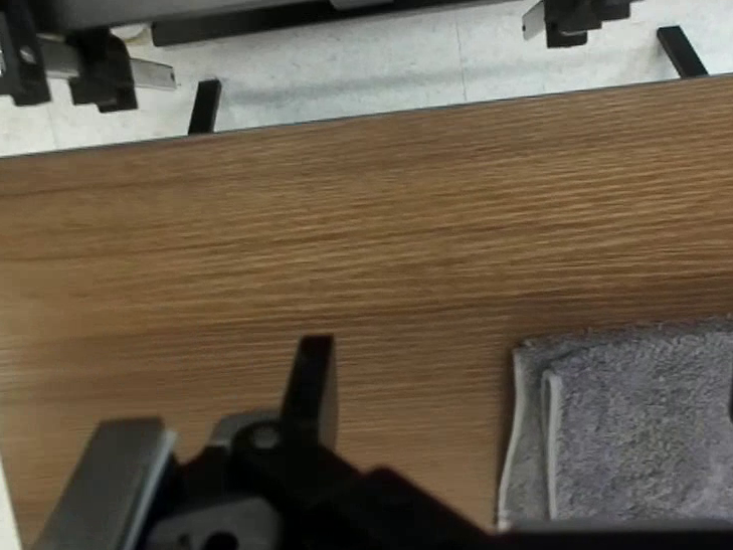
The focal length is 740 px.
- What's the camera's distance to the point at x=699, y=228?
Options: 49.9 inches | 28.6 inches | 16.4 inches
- 16.4 inches
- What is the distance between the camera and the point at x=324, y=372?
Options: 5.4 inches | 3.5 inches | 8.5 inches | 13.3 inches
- 5.4 inches
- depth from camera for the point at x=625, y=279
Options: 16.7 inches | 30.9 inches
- 16.7 inches
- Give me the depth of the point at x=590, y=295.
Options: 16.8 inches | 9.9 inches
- 16.8 inches
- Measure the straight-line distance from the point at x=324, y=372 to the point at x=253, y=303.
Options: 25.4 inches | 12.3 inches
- 12.3 inches
